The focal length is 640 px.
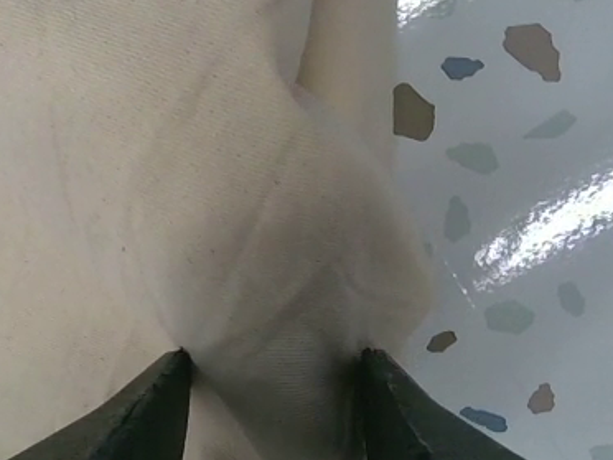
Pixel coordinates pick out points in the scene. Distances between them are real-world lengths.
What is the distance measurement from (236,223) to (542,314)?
11.5cm

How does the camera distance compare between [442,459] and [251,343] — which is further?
[251,343]

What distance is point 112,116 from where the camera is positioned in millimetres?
150

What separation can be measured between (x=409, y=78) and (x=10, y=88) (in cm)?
11.2

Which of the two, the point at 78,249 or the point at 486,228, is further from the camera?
the point at 486,228

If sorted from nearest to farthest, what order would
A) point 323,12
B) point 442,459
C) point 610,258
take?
point 442,459
point 323,12
point 610,258

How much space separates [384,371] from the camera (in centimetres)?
12.8

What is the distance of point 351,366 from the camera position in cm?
15.1

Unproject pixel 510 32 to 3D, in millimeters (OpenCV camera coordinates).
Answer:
(60, -58, 192)

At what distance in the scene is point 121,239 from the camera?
156 mm

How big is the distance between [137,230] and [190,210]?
0.054 feet

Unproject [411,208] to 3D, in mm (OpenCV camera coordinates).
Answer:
(33, -7, 206)

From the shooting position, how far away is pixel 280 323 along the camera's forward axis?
14.3cm

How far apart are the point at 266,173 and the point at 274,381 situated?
46mm

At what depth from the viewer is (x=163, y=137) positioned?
14.6 cm

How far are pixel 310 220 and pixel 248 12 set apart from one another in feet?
0.16

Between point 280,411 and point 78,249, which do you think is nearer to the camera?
point 280,411

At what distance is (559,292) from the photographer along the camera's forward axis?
7.96 inches

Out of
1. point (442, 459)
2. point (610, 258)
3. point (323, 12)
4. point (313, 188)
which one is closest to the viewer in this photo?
point (442, 459)

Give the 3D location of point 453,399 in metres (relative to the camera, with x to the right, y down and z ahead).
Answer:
(0.050, 0.058, 0.215)

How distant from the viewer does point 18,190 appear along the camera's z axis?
0.17m

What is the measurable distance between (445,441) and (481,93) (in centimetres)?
13.1

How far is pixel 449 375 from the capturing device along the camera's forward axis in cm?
21.4
